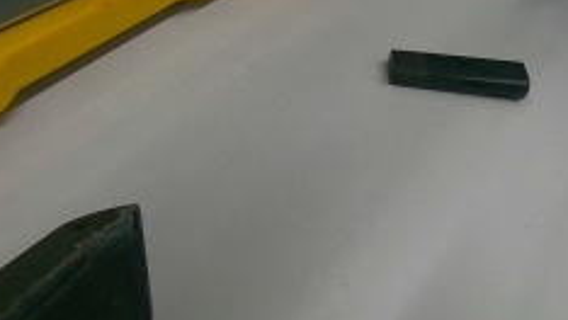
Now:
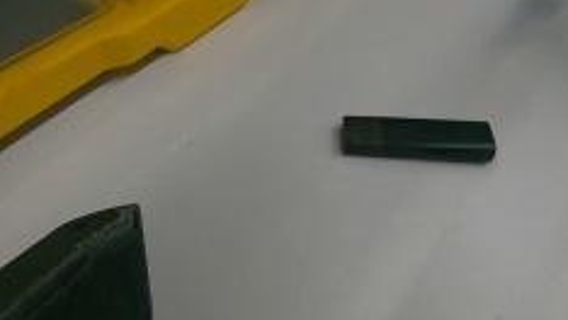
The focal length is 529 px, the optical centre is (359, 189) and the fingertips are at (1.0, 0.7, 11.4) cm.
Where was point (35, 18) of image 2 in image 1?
out of view
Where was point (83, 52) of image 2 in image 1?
out of view
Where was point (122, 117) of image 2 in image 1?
[193, 42]
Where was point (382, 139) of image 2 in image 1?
[425, 72]
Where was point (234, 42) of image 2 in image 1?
out of view
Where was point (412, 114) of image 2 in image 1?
[454, 52]
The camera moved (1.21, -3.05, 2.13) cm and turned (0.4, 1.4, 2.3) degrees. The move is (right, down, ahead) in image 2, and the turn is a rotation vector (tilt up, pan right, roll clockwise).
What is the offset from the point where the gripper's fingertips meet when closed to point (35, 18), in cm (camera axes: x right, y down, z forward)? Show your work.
Same point in image 1: out of view, so can't triangulate
Depth ≈ 17.2 cm
Right of the camera ≈ -10.7 cm
Down from the camera ≈ -5.6 cm
Offset = (right, down, depth) - fingertips = (-10.7, -5.6, 17.2) - (1.0, 0.7, 11.4) = (-11.7, -6.3, 5.8) cm
If I closed now, would that point be between the fingertips? no
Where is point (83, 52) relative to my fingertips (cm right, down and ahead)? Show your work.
Same point in image 1: out of view, so can't triangulate
Depth ≈ 18.5 cm
Right of the camera = (x - centre x) · depth / focal length = (83 - 359) · 18.5 / 529 = -9.7 cm
Down from the camera = (y - centre y) · depth / focal length = (52 - 189) · 18.5 / 529 = -4.8 cm
Offset = (right, down, depth) - fingertips = (-9.7, -4.8, 18.5) - (1.0, 0.7, 11.4) = (-10.7, -5.5, 7.1) cm
If I closed now, would that point be between the fingertips? no
